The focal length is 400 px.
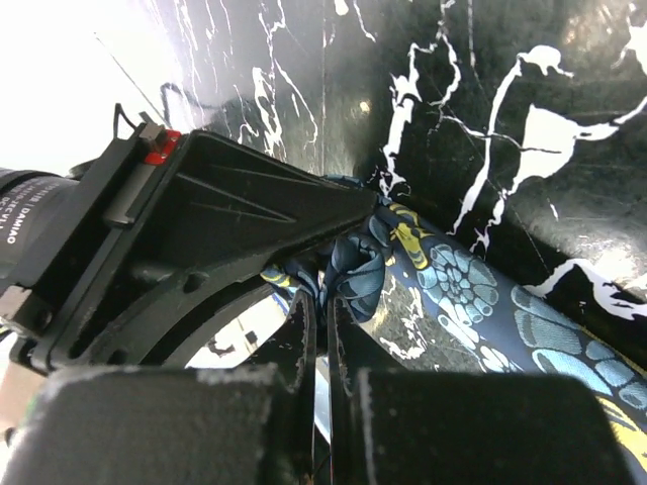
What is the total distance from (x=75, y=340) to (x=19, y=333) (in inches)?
0.69

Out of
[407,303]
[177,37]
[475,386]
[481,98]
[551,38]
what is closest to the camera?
[475,386]

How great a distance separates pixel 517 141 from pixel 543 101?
0.013 m

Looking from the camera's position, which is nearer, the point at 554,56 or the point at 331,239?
the point at 554,56

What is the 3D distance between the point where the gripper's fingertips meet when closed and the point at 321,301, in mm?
17

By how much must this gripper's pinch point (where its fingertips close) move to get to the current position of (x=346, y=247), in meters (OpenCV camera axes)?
(0.009, -0.019, 0.008)

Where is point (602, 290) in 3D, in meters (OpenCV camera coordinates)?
(0.072, 0.011, 0.103)

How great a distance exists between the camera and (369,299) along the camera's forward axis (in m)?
0.161

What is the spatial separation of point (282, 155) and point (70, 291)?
14.1 cm

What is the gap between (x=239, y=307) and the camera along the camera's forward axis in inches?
6.72

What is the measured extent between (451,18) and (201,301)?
119 mm

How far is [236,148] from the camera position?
0.162m

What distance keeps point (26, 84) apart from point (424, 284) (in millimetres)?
787

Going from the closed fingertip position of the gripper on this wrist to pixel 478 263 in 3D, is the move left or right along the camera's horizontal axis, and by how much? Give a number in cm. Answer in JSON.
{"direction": "right", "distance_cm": 5.1}

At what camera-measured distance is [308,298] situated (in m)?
0.132

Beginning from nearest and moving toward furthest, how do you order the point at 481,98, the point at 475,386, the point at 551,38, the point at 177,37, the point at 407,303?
the point at 475,386 < the point at 551,38 < the point at 481,98 < the point at 407,303 < the point at 177,37

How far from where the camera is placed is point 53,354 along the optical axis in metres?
0.111

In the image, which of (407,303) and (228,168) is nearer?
(228,168)

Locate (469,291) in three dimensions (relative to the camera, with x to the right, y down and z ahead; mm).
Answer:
(47, 15, 131)

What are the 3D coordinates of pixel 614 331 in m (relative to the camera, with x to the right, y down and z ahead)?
(0.078, 0.023, 0.106)

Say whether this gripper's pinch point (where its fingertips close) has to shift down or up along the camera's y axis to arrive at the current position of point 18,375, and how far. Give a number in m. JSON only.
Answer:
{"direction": "down", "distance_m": 0.019}

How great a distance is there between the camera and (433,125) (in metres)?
0.123

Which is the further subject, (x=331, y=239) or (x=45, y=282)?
(x=331, y=239)

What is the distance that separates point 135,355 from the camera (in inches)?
5.07

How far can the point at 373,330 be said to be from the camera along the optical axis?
0.867 feet

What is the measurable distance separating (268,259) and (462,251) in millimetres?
69

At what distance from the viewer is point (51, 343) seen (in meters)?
0.111
